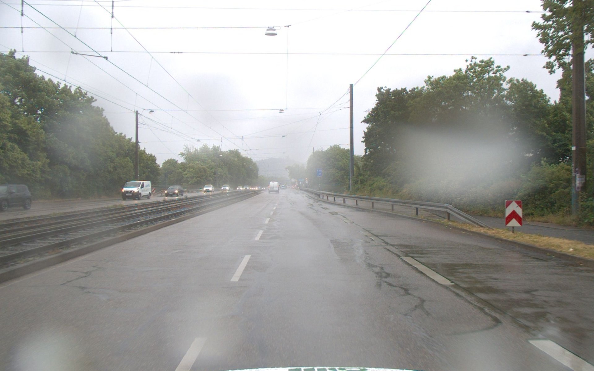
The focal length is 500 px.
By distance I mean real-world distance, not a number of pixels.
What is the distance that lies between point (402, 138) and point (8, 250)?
47.1 meters

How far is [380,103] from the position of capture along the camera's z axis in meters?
48.0

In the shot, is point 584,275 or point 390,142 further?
point 390,142

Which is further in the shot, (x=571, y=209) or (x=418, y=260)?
(x=571, y=209)

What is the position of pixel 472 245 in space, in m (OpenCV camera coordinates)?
(5.26, 1.84, 15.44)

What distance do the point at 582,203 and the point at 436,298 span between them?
43.7ft

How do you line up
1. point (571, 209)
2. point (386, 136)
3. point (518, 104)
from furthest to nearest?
point (386, 136)
point (518, 104)
point (571, 209)

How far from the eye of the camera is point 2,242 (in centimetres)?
1279

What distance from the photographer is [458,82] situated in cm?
3401

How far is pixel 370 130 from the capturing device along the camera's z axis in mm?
47410

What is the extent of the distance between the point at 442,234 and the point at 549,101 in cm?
1782

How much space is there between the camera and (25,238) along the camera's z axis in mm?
14218

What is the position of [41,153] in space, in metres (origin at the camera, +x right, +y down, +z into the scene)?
(-25.63, -2.74, 49.22)

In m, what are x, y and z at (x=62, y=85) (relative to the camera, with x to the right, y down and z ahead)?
(-27.95, -10.82, 58.18)

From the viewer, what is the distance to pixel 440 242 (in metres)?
13.7

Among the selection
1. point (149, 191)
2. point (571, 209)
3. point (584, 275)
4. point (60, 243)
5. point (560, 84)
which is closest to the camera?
point (584, 275)

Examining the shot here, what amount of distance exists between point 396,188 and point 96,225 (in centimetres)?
2603

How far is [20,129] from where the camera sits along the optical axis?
44.7m

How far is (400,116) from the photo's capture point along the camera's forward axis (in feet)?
163

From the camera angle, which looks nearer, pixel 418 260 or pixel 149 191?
pixel 418 260

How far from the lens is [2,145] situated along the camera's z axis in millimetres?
40759

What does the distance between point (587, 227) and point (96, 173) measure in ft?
173

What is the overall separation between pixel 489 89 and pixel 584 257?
28797mm
